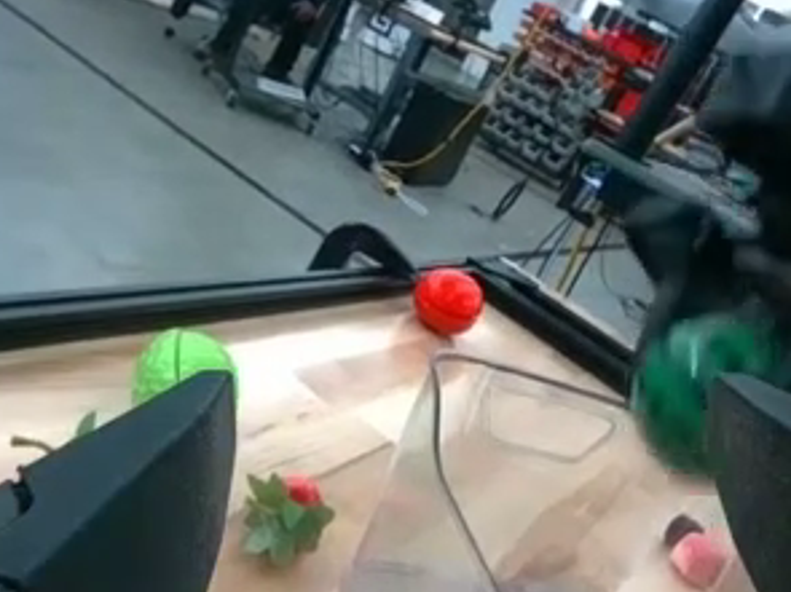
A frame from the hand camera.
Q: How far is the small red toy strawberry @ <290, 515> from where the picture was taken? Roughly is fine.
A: 13 inches
